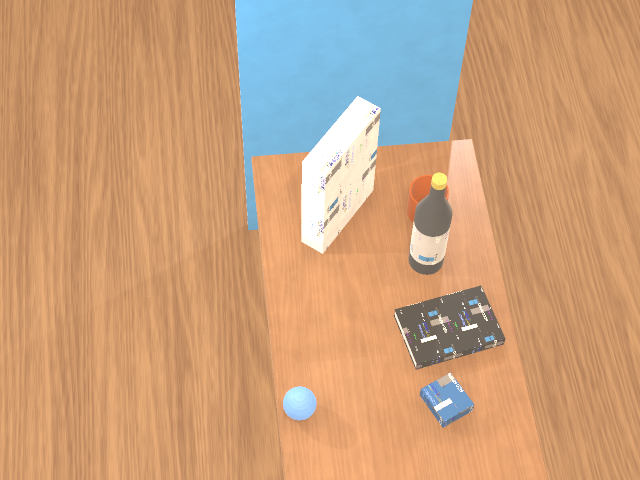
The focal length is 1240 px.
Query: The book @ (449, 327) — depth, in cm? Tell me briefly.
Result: Around 257 centimetres.
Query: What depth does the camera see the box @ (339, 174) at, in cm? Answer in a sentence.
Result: It's roughly 252 centimetres from the lens.
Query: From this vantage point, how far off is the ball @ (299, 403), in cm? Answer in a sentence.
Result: It's 243 centimetres away.
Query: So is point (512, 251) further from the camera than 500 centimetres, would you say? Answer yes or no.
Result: No.
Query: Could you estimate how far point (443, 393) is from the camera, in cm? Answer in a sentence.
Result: It's about 248 centimetres away.
